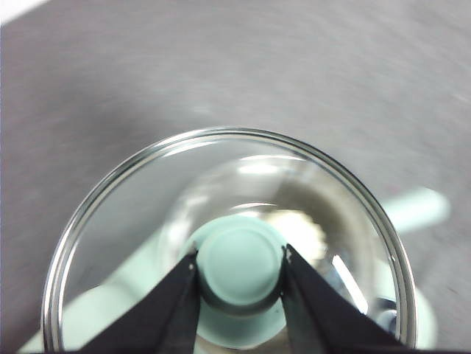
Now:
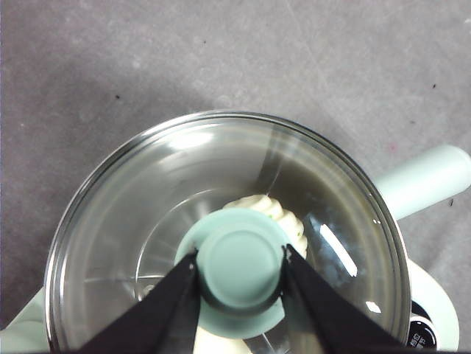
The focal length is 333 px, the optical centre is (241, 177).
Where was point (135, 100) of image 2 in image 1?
hidden
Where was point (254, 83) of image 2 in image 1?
[286, 130]
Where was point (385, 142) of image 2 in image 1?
[387, 185]
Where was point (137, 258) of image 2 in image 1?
hidden
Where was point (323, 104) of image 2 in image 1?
[339, 150]
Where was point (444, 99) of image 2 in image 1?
[436, 156]
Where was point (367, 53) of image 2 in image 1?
[376, 115]
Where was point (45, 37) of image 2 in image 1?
[135, 82]
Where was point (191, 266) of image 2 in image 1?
on the gripper
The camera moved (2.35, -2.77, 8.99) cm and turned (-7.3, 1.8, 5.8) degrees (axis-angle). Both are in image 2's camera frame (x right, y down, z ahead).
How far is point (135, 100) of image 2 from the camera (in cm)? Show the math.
Match in image 1: hidden, so can't triangulate
Estimated depth ≈ 32.0 cm
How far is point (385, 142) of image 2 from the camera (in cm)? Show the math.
Match in image 1: (387, 185)
Lens distortion: small
With the camera's turn undone = (387, 185) rotated by (7.3, -1.8, -5.8) degrees = (374, 128)
Shift in y = 128 - 142 = -14 px
Pixels from centre = 128 - 177 = -49 px
Depth = (focal length * move down - pixels from centre * move ahead) / shift = (333 * (-2.77) - (-49) * 8.99) / (-14) = (-922.41 - (-440.51)) / (-14) = -481.9 / (-14) = 34.4 cm
